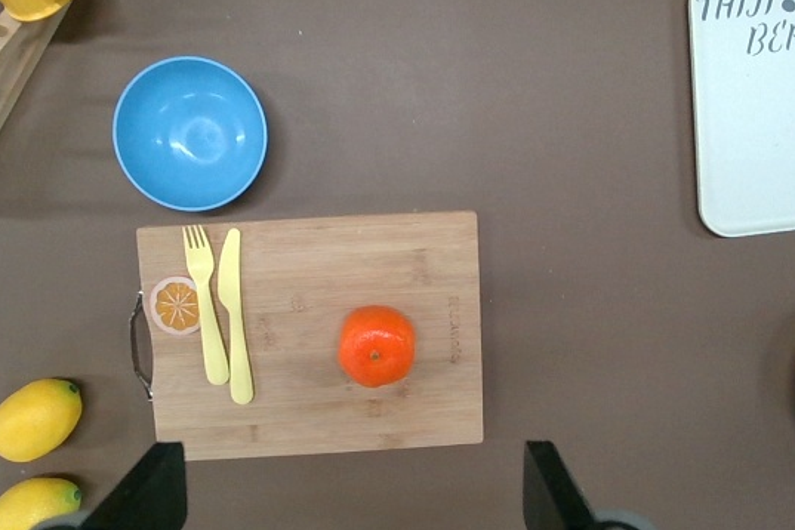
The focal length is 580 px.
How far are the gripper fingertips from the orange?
Roughly 347 mm

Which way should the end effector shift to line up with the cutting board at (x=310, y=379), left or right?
Left

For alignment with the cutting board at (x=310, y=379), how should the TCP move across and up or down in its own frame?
72 mm left, then 114 mm down

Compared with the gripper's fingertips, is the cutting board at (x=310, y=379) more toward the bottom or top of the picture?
Top

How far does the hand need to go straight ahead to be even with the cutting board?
Roughly 396 mm

